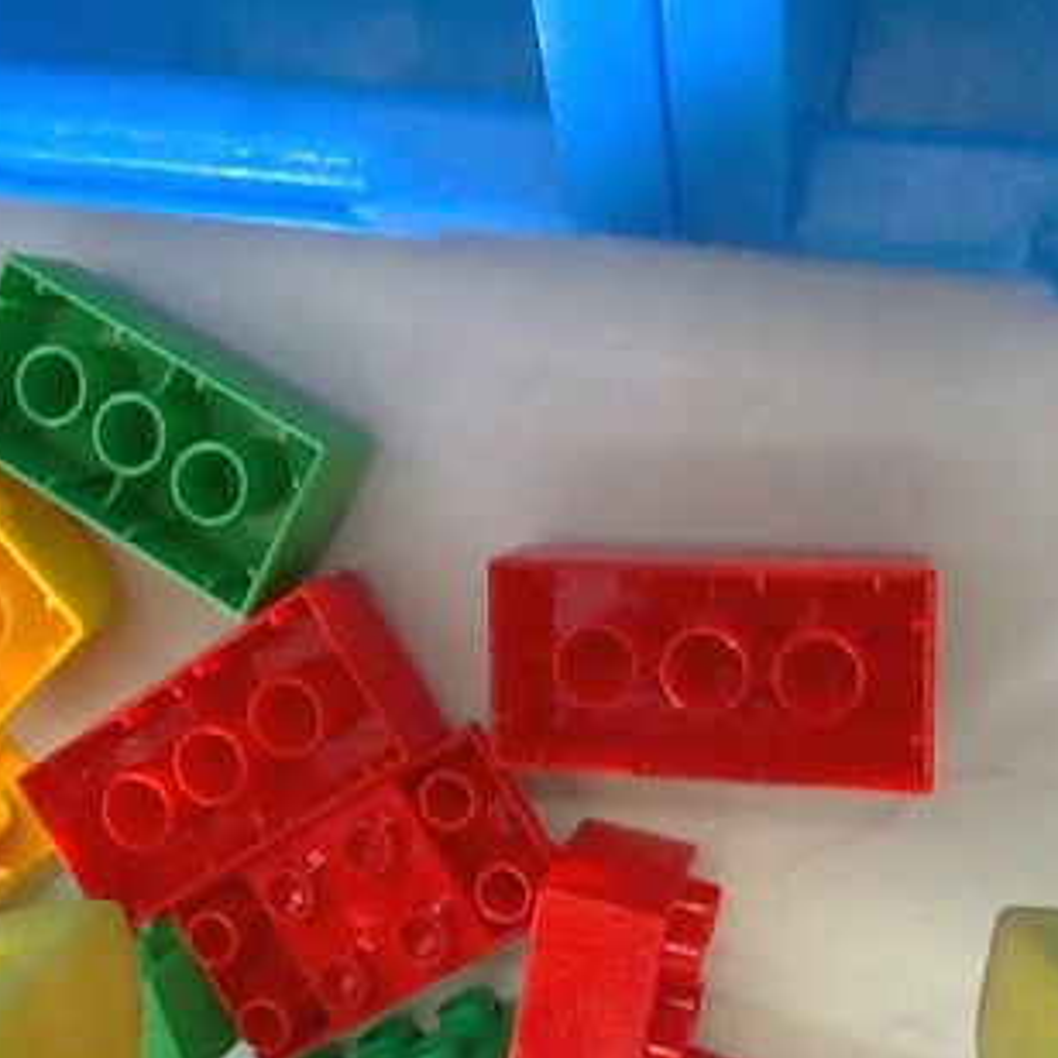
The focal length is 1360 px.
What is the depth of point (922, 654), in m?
0.185
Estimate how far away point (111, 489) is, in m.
0.222
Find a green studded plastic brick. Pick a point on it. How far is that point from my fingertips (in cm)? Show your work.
Where the fingertips would meet: at (562, 970), depth ≈ 9.4 cm
Green studded plastic brick: at (87, 393), depth ≈ 21.5 cm
Ahead = object depth - fingertip depth = 21.5 - 9.4 = 12.1 cm
Right of the fingertips ≈ -7.4 cm
Down from the fingertips ≈ -4.9 cm
Total distance = √(ahead² + right² + down²) = √(12.1² + (-7.4)² + (-4.9)²) = 15.0 cm
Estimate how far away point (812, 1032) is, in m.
0.216
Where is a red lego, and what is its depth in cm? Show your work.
Location: (637, 661)
Opposite edges: (493, 661), (933, 676)
Size in the image = √((933 - 493)² + (676 - 661)²) = 440 px
Physical size ≈ 6.3 cm
Distance from the camera = focal length × physical size / size in the image = 1360 × 6.3 / 440 = 19.5 cm
